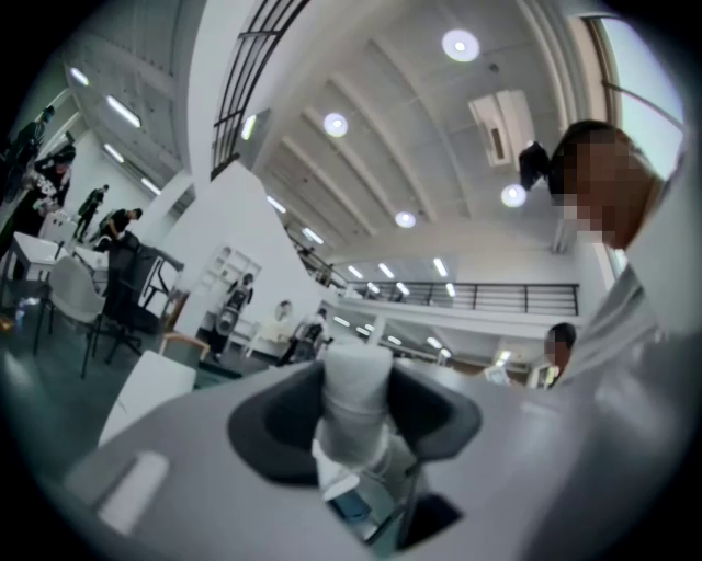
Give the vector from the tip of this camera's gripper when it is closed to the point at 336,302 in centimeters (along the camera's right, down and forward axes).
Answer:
(-68.5, 84.8, 675.6)

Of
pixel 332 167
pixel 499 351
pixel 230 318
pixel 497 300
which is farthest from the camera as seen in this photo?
pixel 332 167

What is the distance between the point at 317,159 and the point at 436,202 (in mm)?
4465

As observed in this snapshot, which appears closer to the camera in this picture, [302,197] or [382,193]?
[382,193]

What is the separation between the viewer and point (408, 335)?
7323 millimetres

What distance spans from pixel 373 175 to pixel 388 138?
61.64 inches

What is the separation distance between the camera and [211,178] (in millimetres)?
2569

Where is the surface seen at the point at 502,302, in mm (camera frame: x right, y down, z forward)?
(3565, 507, 3094)

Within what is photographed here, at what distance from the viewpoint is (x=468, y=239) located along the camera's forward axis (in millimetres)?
4389

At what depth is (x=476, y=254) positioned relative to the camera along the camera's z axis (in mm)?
4068

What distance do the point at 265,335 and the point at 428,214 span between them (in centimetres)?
601.6

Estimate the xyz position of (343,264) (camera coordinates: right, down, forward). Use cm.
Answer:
(-43.7, -88.6, 850.4)

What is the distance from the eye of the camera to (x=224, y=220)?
2.864 meters

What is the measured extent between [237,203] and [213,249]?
1.157m

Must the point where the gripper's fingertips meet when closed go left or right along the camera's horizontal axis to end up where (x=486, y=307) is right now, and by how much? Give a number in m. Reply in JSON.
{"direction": "right", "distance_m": 3.271}

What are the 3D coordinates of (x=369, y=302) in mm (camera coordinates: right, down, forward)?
(582, 743, 5658)

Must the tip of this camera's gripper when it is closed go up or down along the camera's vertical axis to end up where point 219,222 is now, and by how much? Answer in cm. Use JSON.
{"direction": "up", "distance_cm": 128.5}

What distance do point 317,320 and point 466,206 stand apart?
5629 millimetres

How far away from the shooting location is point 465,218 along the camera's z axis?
473.4 centimetres

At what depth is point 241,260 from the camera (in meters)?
3.130

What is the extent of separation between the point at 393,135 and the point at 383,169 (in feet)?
4.036

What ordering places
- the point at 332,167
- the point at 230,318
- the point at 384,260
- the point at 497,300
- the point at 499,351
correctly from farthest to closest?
the point at 384,260 → the point at 332,167 → the point at 499,351 → the point at 497,300 → the point at 230,318

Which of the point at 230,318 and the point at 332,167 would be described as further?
the point at 332,167

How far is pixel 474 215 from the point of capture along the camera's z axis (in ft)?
14.515

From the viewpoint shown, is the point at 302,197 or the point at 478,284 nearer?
the point at 478,284

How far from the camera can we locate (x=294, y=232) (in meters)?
8.712

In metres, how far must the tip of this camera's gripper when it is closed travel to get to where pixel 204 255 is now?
3.912
